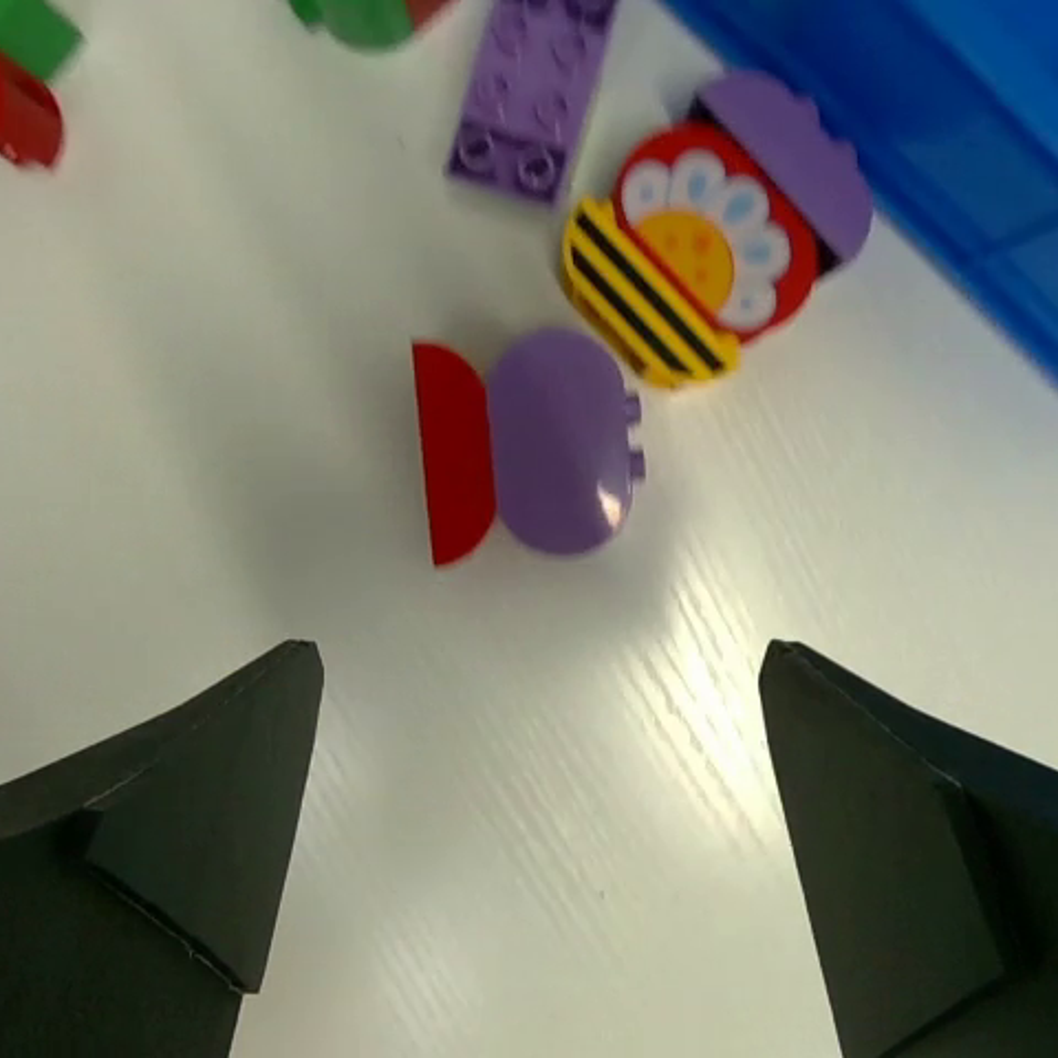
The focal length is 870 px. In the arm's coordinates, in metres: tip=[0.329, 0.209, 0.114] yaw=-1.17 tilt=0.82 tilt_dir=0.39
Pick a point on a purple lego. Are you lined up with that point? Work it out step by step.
Purple lego: pixel (534, 76)
Spot straight below the gripper: (535, 594)
Error right in the image ≈ 0.001 m
Error up in the image ≈ 0.140 m
Image right, in the arm's axes = (cos(yaw), sin(yaw)) = (cos(-1.17), sin(-1.17)) = (0.390, -0.921)
Image up, in the arm's axes = (-sin(yaw), cos(yaw)) = (0.921, 0.390)
Move = error right × image right + error up × image up = 0.001 × (0.390, -0.921) + 0.140 × (0.921, 0.390) = (0.129, 0.054) m
Target = tip + move = (0.329, 0.209) + (0.129, 0.054) = (0.458, 0.263) m
Distance to move = √(0.129² + 0.054²) = 0.140 m
Lined up (within 0.02 m)? 0.140 ≥ 0.02, so no
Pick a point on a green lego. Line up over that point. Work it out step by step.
Green lego: pixel (31, 34)
Spot straight below the gripper: (535, 594)
Error right in the image ≈ -0.141 m
Error up in the image ≈ 0.162 m
Image right, in the arm's axes = (cos(yaw), sin(yaw)) = (cos(-1.17), sin(-1.17)) = (0.390, -0.921)
Image up, in the arm's axes = (-sin(yaw), cos(yaw)) = (0.921, 0.390)
Move = error right × image right + error up × image up = -0.141 × (0.390, -0.921) + 0.162 × (0.921, 0.390) = (0.094, 0.193) m
Target = tip + move = (0.329, 0.209) + (0.094, 0.193) = (0.423, 0.402) m
Distance to move = √(0.094² + 0.193²) = 0.215 m
Lined up before moving (within 0.02 m)? 0.215 ≥ 0.02, so no
